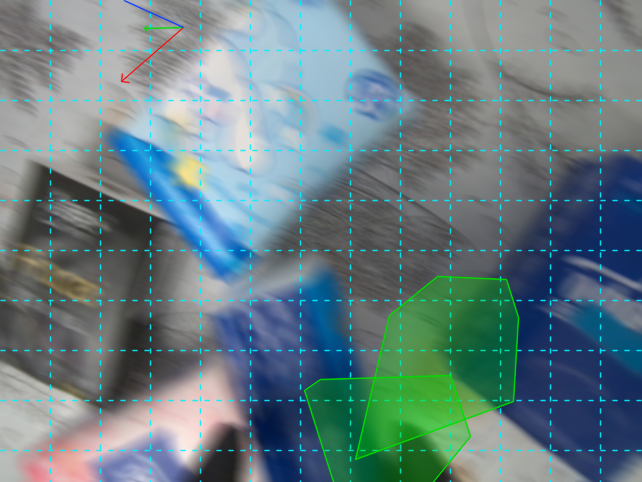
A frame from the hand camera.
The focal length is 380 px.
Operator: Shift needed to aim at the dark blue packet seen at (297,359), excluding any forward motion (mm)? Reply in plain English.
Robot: 5 millimetres to the left and 30 millimetres up to line up with the dark blue packet seen at (297,359).
